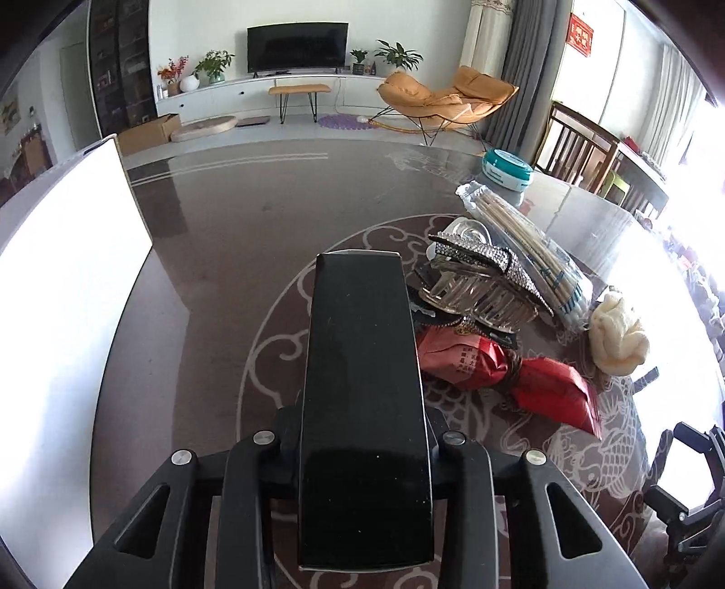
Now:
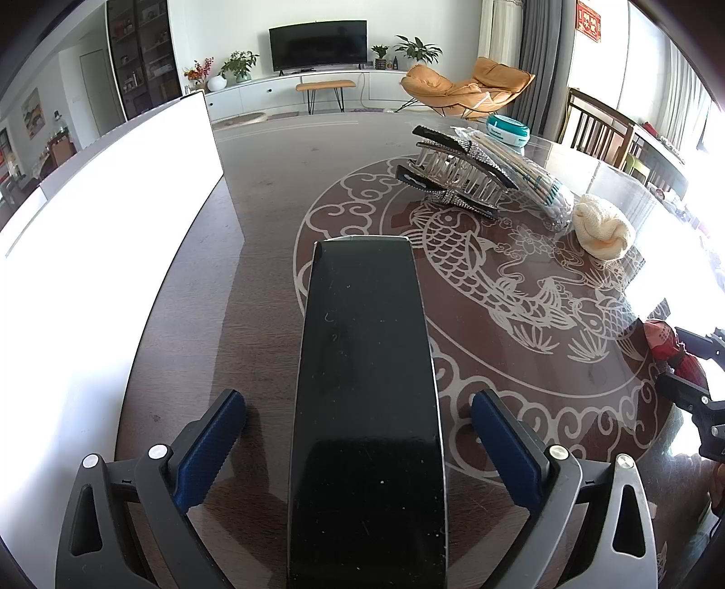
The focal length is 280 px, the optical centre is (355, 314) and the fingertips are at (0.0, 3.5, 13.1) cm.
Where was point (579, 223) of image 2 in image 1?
[599, 338]
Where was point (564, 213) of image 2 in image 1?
[582, 318]
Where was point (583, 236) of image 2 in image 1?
[600, 353]
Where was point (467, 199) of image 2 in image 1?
[485, 326]
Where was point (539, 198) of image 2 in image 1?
[557, 301]
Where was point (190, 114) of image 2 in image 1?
[108, 170]
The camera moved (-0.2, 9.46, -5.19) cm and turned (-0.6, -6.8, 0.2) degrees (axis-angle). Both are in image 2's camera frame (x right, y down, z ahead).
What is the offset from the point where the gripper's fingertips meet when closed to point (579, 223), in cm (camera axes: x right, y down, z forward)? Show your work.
Match in image 1: (599, 338)
Lens distortion: too large to triangulate
Estimated depth ≈ 17.4 cm
Right of the camera ≈ 19.4 cm
Down from the camera ≈ -7.9 cm
Offset = (right, down, depth) − fingertips = (19.4, -7.9, 17.4) − (0.0, 3.5, 13.1) = (19.4, -11.4, 4.3) cm
Between the fingers? no
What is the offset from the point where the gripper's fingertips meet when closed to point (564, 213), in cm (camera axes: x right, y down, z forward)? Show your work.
Match in image 1: (582, 318)
Lens distortion: too large to triangulate
Estimated depth ≈ 18.5 cm
Right of the camera ≈ 18.7 cm
Down from the camera ≈ -9.0 cm
Offset = (right, down, depth) − fingertips = (18.7, -9.0, 18.5) − (0.0, 3.5, 13.1) = (18.7, -12.5, 5.4) cm
Between the fingers? no
